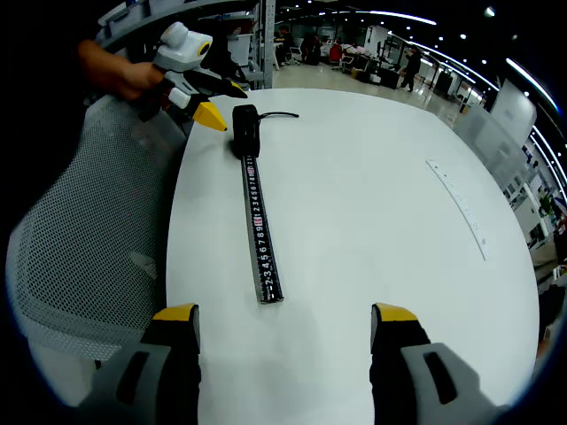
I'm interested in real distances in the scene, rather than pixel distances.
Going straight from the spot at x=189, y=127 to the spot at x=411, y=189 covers 21.0 inches.
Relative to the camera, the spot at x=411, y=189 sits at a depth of 12.2 inches.
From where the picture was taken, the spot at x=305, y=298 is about 7.8 inches away.
